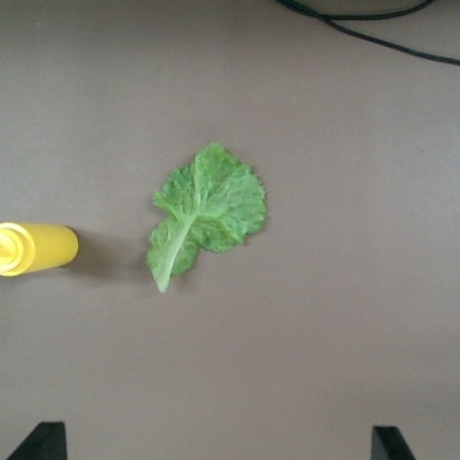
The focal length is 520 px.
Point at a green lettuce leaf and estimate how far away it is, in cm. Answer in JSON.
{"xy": [214, 198], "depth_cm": 58.9}
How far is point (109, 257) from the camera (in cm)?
60.5
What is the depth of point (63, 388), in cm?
60.5
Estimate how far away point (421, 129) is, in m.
0.612
